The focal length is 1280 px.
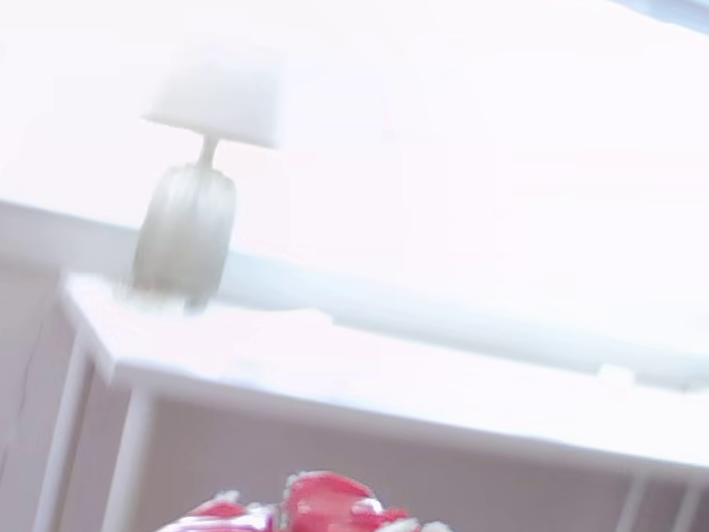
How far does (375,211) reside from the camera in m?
1.782

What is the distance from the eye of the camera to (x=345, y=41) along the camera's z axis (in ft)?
5.677

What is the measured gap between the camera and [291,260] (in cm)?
176.3

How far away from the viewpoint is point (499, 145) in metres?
1.814

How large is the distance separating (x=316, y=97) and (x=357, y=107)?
0.060m

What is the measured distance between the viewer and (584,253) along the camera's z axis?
73.94 inches

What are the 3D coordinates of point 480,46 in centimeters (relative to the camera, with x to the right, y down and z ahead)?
(18.5, -31.2, 178.1)

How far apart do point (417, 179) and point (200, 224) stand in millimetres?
361

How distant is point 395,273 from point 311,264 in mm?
124

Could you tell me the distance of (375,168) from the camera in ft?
5.811

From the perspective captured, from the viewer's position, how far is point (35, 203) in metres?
1.635

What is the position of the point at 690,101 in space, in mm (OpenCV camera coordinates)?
(532, -252, 1885)

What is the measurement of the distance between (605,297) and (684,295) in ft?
0.485

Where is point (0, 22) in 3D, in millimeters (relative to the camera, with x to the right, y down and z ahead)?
(-462, -326, 1605)

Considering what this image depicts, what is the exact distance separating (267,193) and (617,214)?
542 millimetres

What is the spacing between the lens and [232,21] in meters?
1.669

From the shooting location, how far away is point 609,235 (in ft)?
6.179
